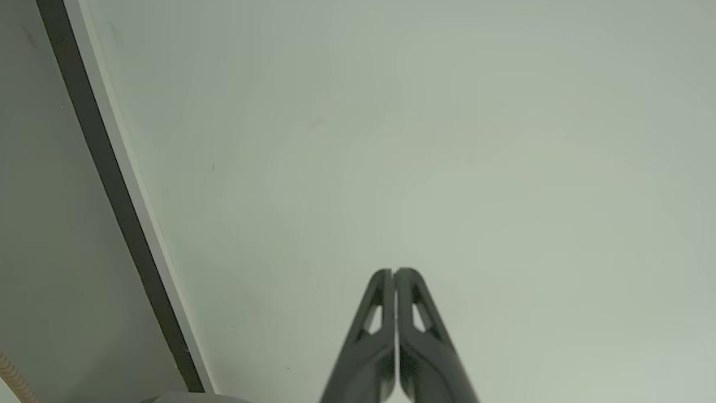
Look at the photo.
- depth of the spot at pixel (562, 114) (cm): 59
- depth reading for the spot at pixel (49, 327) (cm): 58
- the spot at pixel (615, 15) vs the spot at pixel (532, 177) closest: spot at pixel (615, 15)
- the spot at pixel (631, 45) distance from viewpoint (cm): 54
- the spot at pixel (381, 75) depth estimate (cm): 59
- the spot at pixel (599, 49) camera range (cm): 55
